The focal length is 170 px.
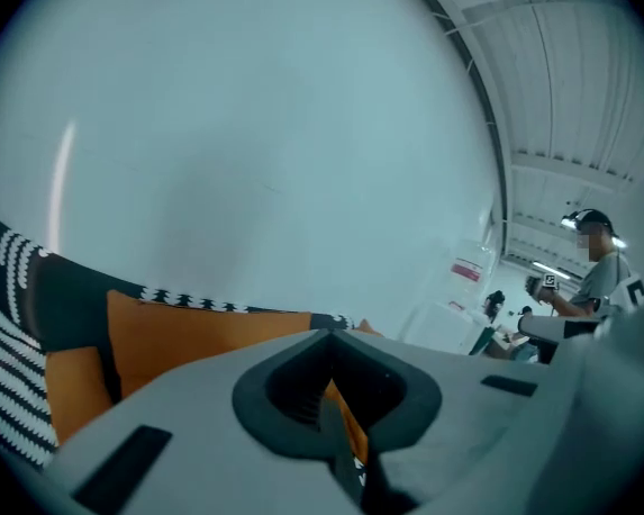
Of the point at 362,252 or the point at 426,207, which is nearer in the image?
the point at 362,252

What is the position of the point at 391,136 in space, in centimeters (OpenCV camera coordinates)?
(28.0, -49.2, 56.5)

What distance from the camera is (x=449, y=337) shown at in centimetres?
87.1

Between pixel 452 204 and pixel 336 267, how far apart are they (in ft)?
3.274

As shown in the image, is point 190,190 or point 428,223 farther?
point 428,223

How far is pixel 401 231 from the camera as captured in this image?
0.774m

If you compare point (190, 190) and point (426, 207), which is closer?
point (190, 190)

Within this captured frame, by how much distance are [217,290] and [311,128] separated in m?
0.558

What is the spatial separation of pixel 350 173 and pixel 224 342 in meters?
0.620

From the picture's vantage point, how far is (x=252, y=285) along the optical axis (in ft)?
1.687

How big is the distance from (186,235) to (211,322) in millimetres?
230

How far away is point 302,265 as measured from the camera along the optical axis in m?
0.579

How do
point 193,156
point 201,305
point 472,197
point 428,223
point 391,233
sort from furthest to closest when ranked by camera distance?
1. point 472,197
2. point 428,223
3. point 391,233
4. point 201,305
5. point 193,156

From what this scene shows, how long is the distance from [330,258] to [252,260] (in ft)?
0.901

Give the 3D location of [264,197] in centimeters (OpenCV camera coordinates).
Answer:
(-16.0, -16.6, 44.5)

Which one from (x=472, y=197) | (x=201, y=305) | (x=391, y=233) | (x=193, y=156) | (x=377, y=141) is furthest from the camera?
(x=472, y=197)

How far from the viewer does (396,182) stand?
658 mm

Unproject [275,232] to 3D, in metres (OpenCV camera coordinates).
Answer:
(-0.137, -0.075, 0.495)

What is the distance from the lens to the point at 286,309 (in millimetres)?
605

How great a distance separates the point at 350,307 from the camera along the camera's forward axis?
0.774 meters

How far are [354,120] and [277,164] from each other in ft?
1.047

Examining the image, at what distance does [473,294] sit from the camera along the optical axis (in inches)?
33.35

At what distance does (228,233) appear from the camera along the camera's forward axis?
43.3cm
